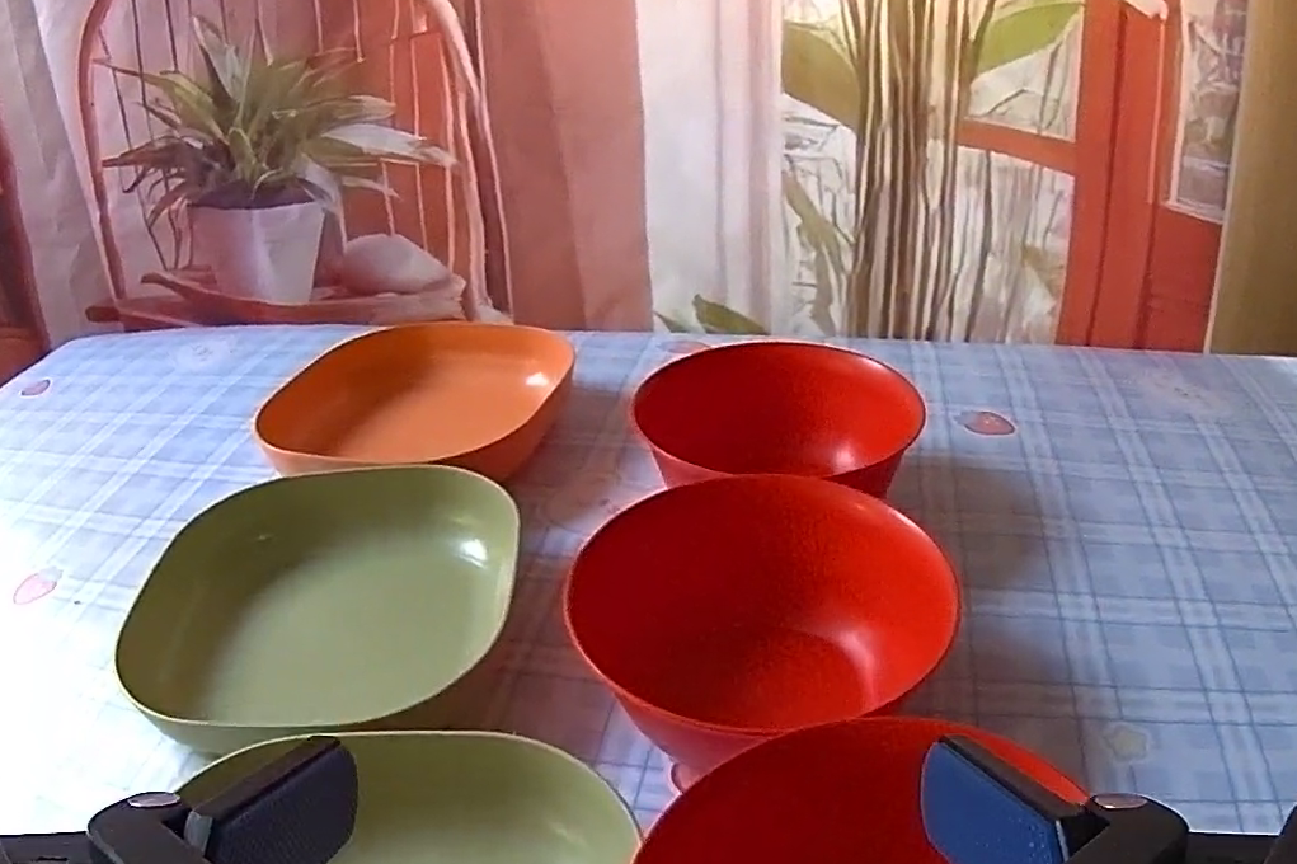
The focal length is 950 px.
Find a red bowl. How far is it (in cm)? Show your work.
Pixel: (779, 404)
Endpoints: (631, 408), (923, 422)
Size in the image = √((923 − 631)² + (422 − 408)²) = 292 px
Real size ≈ 11.9 cm
Distance = focal length × real size ÷ size in the image = 950 × 11.9 ÷ 292 = 38.7 cm
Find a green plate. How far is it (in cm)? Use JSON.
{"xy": [341, 599], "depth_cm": 34.7}
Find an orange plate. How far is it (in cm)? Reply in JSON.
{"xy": [440, 393], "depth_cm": 49.9}
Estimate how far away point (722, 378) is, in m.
0.418
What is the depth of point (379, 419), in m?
0.486
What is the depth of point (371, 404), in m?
0.492
